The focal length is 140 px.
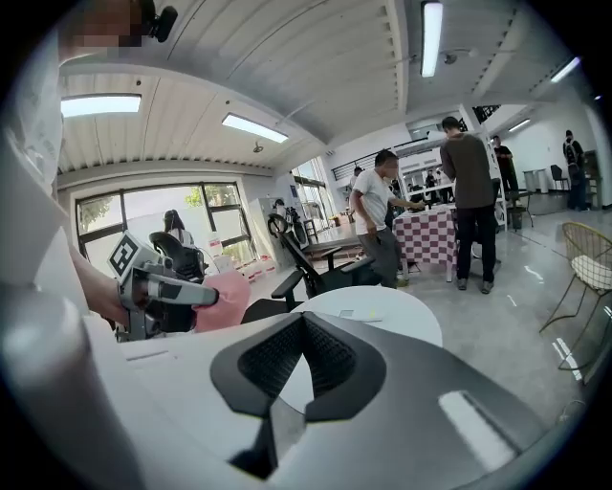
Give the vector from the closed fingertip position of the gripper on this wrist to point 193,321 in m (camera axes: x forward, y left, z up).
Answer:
(0.067, 0.166, -0.071)

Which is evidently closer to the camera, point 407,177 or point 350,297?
point 350,297

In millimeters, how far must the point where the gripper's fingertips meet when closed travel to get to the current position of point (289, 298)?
671

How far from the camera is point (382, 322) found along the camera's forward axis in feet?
1.20

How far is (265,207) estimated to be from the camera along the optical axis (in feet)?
11.14

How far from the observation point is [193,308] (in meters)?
0.17

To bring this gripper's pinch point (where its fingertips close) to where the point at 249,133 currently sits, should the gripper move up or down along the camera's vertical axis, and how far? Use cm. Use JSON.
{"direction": "up", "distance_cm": 216.6}

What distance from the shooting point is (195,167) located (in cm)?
244.3

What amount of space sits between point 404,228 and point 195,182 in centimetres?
409.4

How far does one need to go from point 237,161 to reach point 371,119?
341.6 cm

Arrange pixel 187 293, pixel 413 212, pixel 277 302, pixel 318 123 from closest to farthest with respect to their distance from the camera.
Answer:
1. pixel 187 293
2. pixel 277 302
3. pixel 413 212
4. pixel 318 123

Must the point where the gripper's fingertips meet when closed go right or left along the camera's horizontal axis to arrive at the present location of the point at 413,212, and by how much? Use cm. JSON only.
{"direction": "right", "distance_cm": 133.0}

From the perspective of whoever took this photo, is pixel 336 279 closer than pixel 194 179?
Yes

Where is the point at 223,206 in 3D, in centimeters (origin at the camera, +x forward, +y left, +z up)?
(330.7, 205.9, 88.7)

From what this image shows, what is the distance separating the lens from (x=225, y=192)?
339.1 centimetres

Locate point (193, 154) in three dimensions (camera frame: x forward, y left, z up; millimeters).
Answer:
(2219, 2251, 1760)

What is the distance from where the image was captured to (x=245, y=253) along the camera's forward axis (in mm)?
3617

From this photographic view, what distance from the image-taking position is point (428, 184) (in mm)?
2080

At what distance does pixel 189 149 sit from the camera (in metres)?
2.03

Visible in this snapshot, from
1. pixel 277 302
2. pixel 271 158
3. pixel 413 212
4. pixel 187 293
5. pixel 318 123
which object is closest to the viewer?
pixel 187 293

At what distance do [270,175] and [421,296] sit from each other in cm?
467.6

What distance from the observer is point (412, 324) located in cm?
31.0

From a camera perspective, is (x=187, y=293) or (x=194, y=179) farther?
(x=194, y=179)

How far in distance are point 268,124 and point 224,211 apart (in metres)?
2.26

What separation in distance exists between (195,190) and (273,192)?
225.1 cm

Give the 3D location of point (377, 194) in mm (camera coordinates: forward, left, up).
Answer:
(1154, -638, 409)

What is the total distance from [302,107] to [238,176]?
2.47m
